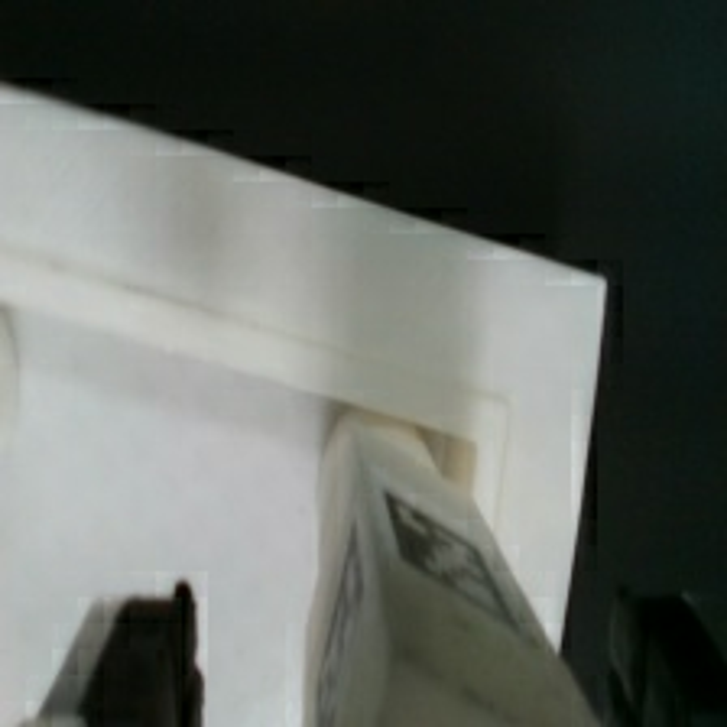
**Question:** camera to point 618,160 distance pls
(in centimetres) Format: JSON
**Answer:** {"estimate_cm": 14.7}

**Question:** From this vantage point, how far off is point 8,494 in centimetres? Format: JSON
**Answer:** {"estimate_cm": 14.2}

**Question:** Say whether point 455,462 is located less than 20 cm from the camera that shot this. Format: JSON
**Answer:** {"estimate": true}

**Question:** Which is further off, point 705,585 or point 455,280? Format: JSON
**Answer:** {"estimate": "point 705,585"}

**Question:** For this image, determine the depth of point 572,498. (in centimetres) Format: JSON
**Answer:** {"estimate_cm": 13.2}

